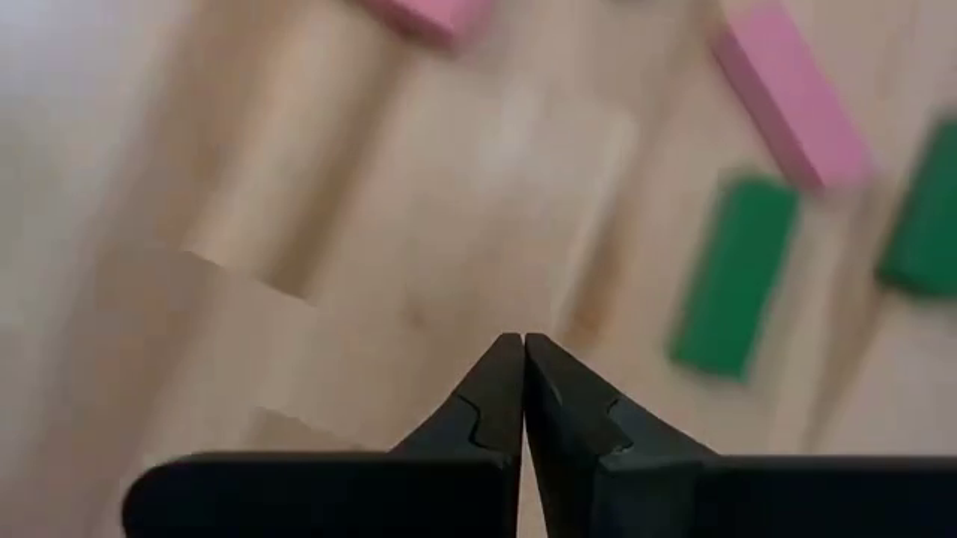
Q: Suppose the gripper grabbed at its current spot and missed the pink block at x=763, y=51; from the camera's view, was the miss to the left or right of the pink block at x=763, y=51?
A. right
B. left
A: B.
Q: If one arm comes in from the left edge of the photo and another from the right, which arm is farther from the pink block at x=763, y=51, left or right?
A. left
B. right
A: A.
